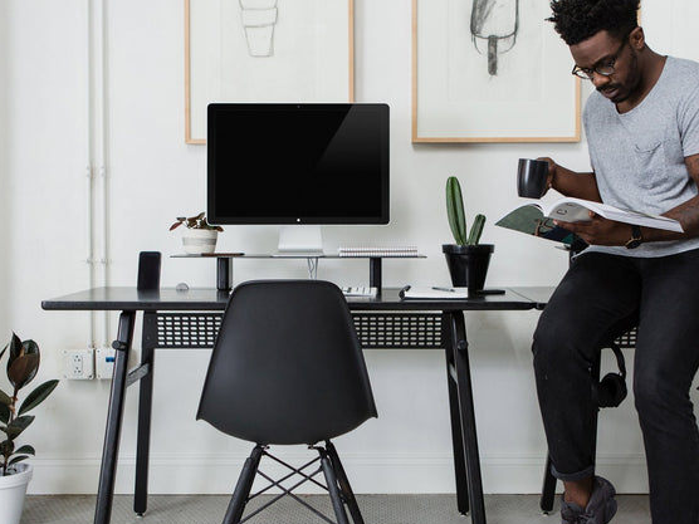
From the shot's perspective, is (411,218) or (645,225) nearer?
(645,225)

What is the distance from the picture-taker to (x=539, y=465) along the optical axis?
2.55 m

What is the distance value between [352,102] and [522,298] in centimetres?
89

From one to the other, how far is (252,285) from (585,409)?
33.1 inches

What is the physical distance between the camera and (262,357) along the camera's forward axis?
5.34ft

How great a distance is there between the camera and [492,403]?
2567 millimetres

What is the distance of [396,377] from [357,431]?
0.23 metres

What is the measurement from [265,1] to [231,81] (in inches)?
11.2

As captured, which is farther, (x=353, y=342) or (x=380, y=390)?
(x=380, y=390)

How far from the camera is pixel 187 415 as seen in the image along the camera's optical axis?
2575mm

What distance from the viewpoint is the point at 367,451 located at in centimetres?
256

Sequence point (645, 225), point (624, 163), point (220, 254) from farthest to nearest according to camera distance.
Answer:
point (220, 254), point (624, 163), point (645, 225)

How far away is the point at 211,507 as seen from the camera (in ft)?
7.95

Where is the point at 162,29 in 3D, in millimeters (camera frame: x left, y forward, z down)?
(624, 2517, -777)

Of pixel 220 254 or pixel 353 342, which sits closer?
pixel 353 342

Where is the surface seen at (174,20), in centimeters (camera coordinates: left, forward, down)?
(59, 252, -81)

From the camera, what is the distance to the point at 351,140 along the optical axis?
226 cm

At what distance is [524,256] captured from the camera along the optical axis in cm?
255

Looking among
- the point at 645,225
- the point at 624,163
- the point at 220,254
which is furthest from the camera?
the point at 220,254

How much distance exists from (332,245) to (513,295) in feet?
2.34

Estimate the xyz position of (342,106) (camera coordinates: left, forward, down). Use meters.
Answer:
(0.02, 2.26, -0.47)

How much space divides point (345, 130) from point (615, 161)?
2.56 feet

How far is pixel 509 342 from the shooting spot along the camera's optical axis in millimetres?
2567
